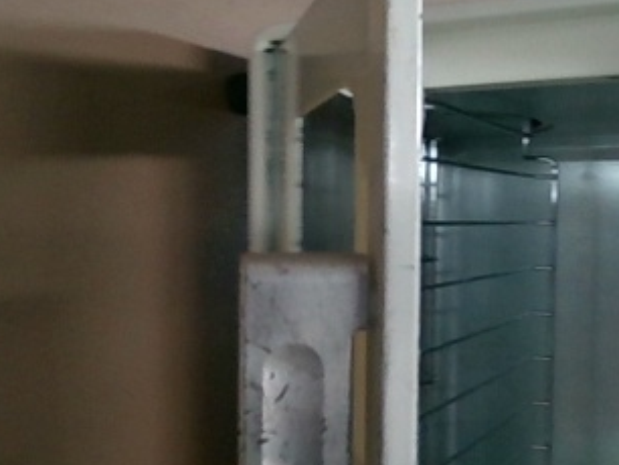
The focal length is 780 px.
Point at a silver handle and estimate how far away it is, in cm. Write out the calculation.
Position in the image: (300, 352)
Opposite edges: (242, 407), (351, 408)
Size in the image = sqrt((351 - 242)^2 + (408 - 407)^2) = 109 px
True size: about 2.2 cm
Depth = focal length * true size / size in the image = 780 * 2.2 / 109 = 15.7 cm
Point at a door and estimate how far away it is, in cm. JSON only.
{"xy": [399, 128], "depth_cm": 15.0}
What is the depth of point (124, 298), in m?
0.29
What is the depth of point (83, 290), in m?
0.27
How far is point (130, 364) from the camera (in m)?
0.29
